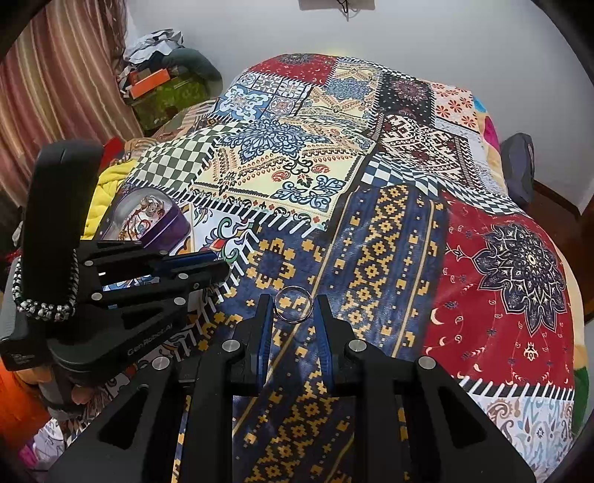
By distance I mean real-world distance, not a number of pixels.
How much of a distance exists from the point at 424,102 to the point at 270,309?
58.7cm

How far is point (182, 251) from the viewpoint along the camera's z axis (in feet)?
0.654

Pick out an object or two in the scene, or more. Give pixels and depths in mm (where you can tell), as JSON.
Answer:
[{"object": "plain silver ring", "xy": [293, 304]}, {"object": "patchwork bedspread", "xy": [390, 242], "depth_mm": 161}, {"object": "bead bracelet", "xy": [45, 308]}]

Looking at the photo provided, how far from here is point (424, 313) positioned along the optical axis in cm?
13.7

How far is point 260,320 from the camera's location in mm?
96

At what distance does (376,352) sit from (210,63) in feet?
5.817

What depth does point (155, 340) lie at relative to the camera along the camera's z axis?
96 mm

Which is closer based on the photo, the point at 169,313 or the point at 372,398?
the point at 372,398

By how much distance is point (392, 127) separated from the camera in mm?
403

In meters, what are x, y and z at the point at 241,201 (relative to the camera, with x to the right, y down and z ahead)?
(-0.044, -0.041, 0.204)

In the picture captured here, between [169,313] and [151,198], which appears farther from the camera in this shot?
[151,198]

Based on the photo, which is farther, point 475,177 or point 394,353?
point 475,177

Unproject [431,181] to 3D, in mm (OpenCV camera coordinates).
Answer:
(147, -67, 199)

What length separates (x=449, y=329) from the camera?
0.377 ft

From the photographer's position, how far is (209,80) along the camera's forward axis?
1.300m

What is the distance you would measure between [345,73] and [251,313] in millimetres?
651

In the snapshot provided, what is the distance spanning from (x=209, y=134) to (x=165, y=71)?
134.8 cm

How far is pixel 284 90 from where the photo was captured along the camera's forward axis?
493mm
